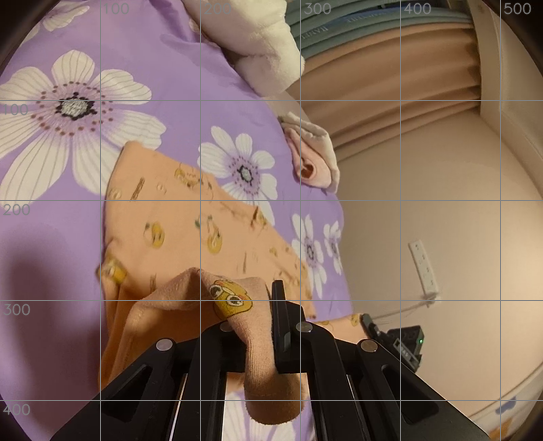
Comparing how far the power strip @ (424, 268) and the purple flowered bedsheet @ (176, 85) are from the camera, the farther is the power strip.
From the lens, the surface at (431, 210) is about 42 inches away.
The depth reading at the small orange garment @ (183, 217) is 8 inches.
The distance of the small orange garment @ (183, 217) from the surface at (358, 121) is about 61 inches.
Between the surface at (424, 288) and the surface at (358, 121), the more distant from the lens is the surface at (358, 121).
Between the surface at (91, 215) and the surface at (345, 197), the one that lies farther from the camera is the surface at (345, 197).
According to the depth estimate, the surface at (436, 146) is 46 inches from the camera.
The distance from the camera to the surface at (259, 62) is 14 inches.
